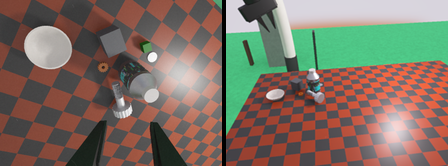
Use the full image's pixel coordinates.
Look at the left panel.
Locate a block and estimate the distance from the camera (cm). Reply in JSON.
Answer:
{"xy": [111, 40], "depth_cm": 35.3}

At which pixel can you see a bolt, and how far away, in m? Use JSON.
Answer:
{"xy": [121, 106], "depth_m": 0.443}

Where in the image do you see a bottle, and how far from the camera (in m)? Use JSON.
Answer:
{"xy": [138, 81], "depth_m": 0.351}

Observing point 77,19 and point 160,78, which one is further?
point 160,78

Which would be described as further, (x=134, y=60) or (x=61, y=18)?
(x=134, y=60)

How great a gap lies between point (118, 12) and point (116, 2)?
0.018m

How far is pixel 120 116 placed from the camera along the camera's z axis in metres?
0.441

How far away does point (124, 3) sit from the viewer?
0.377m

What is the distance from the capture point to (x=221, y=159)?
72.0cm

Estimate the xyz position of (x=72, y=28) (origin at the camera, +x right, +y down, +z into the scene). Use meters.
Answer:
(-0.077, -0.110, 0.375)

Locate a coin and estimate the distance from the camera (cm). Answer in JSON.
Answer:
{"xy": [152, 56], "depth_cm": 44.2}

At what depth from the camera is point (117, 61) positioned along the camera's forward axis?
428 millimetres

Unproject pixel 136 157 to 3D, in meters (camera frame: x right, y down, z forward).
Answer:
(0.083, 0.241, 0.584)

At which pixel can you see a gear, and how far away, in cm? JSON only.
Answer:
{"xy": [103, 68], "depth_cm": 42.0}

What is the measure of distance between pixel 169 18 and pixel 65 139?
39.7 cm

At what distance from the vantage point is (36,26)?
14.13 inches

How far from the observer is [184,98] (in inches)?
20.80

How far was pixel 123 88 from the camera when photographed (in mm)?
463

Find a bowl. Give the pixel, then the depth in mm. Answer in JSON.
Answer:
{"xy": [48, 47], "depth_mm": 376}

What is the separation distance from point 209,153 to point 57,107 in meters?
0.602

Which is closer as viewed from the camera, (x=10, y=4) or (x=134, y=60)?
(x=10, y=4)

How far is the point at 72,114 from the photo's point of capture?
0.459 metres

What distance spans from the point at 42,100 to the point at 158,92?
0.258 meters
